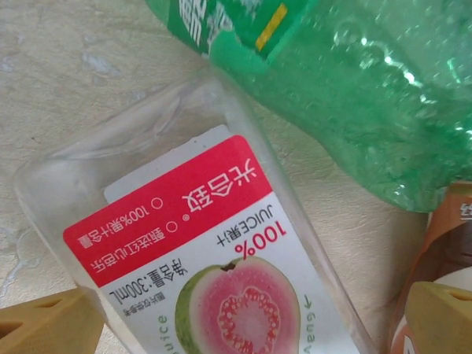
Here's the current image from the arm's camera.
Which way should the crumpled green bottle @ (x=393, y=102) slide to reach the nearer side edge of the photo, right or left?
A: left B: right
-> B
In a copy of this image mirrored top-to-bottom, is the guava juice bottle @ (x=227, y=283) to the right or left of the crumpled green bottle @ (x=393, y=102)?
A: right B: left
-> B
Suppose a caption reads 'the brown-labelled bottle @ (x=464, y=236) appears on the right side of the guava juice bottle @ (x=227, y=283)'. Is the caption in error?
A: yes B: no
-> B
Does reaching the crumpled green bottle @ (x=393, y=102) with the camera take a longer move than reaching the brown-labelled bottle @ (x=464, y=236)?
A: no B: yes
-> A
